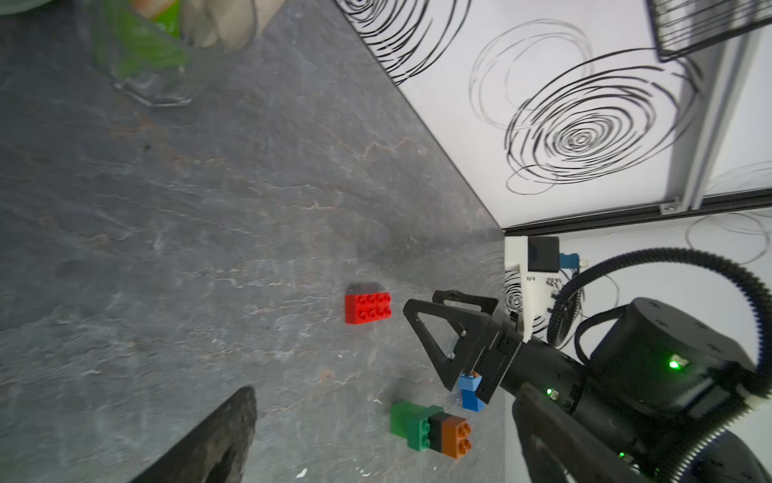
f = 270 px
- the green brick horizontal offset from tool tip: right 0.036 m
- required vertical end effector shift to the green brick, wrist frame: down 0.248 m
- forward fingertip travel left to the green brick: 0.152 m
